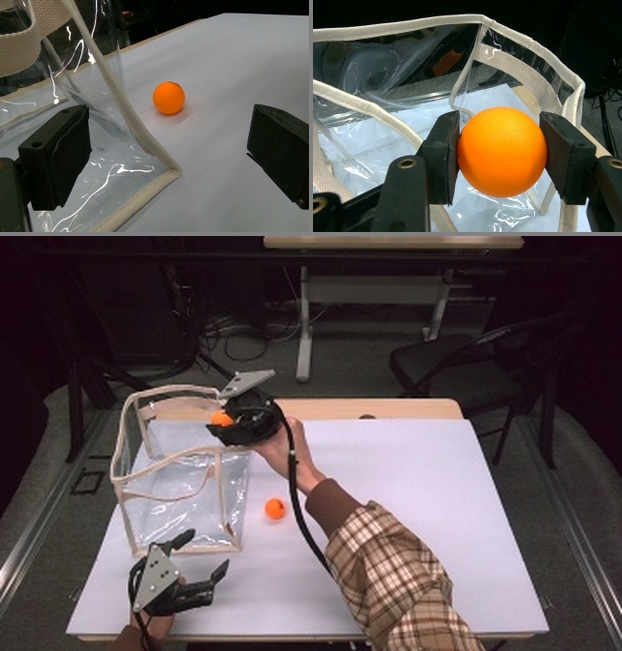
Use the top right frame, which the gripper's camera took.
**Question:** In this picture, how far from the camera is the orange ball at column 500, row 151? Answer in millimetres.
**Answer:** 77 mm

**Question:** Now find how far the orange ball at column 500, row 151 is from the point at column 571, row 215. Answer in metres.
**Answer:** 0.062 m

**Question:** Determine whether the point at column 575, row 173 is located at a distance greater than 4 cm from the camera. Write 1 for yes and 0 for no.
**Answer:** 1

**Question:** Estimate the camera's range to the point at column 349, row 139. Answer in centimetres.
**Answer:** 35.1 cm

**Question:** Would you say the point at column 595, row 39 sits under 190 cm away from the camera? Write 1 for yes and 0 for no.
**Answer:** 1

